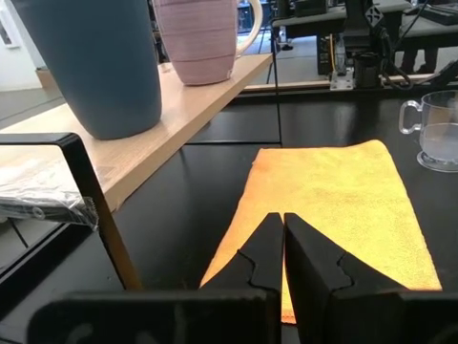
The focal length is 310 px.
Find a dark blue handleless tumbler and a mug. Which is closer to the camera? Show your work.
Dark blue handleless tumbler: at (92, 33), depth: about 17.8 cm
Mug: at (454, 110), depth: about 35.8 cm
Comparison: 17.8 < 35.8
Closer to the camera: dark blue handleless tumbler
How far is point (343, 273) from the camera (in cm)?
6.4
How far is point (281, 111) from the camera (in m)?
0.659
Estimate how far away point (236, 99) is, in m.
0.773
